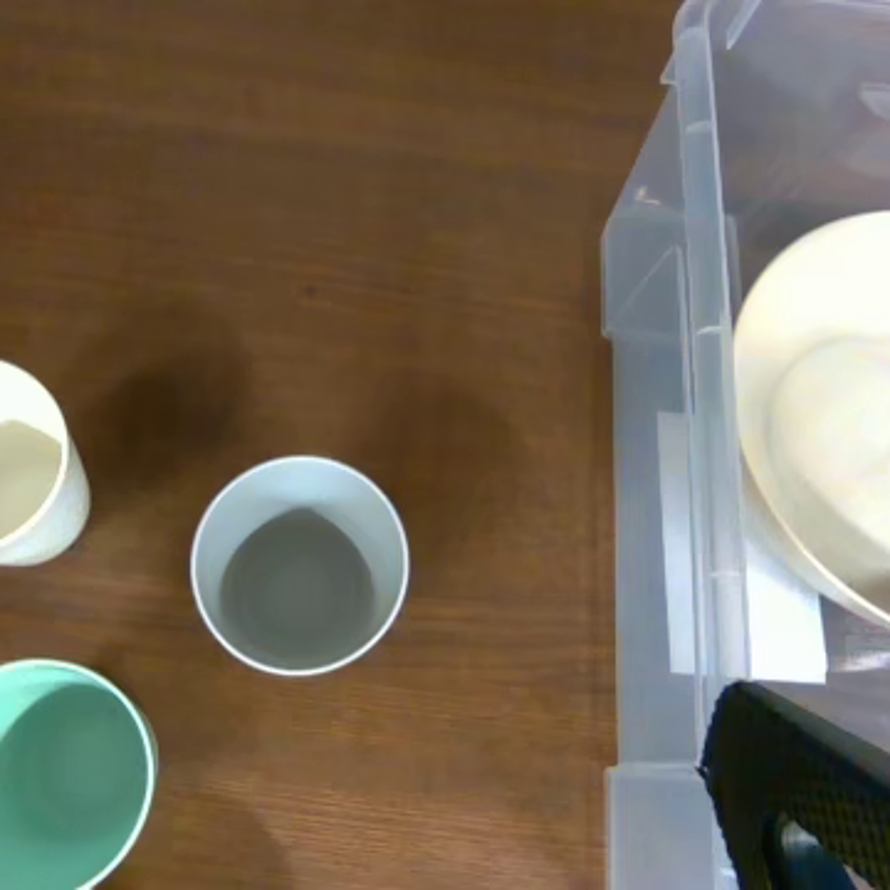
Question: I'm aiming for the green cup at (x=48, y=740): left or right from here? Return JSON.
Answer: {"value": "left"}

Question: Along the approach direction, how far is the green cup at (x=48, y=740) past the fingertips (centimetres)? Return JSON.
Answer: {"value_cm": 17.5}

